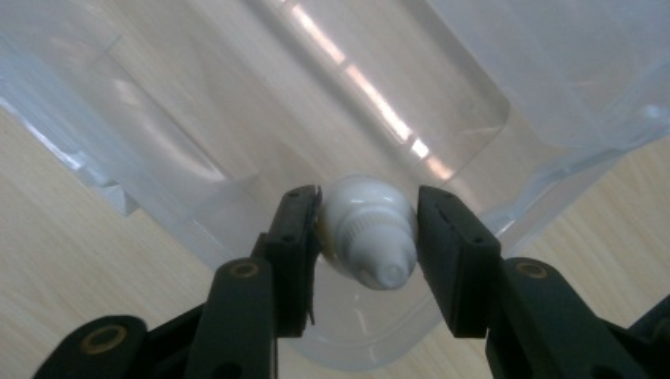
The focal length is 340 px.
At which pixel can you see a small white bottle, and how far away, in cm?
(368, 231), 8.3 cm

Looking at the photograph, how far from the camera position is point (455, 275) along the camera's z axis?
7.5 centimetres

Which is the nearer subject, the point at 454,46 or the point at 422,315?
the point at 454,46

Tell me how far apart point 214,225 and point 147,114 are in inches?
3.29

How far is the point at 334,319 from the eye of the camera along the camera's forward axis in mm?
245

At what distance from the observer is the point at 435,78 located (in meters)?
0.23

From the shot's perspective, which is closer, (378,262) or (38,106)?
(378,262)

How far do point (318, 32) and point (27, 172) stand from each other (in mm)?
211

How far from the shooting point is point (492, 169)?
0.23m

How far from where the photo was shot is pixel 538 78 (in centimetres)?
22.8

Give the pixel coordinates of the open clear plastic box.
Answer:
[196,166]

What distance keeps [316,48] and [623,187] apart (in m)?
0.23

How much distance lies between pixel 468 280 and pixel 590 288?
0.794 ft

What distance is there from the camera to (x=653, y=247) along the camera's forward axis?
247 mm

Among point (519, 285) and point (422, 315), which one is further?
point (422, 315)

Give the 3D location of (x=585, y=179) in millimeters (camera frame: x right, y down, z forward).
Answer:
(175, -7, 237)

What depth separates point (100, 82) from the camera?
0.716ft

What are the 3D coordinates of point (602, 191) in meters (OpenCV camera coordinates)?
(0.189, 0.002, 0.240)

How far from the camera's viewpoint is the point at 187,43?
21.7 cm
